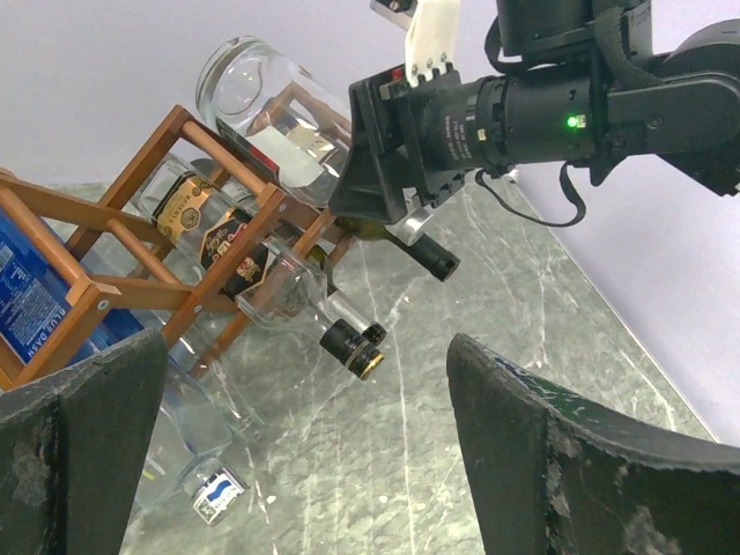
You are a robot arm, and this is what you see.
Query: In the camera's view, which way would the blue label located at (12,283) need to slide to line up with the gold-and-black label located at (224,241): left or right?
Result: Right
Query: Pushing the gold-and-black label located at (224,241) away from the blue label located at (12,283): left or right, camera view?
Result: Right
